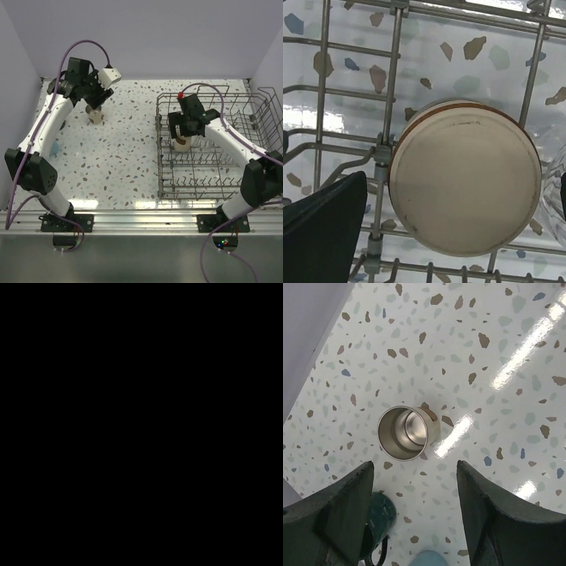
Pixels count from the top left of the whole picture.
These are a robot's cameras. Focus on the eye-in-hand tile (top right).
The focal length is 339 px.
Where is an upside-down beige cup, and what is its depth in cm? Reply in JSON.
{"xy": [466, 178], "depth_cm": 13.9}
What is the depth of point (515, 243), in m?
0.294
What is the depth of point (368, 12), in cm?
23.5
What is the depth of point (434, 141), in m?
0.137
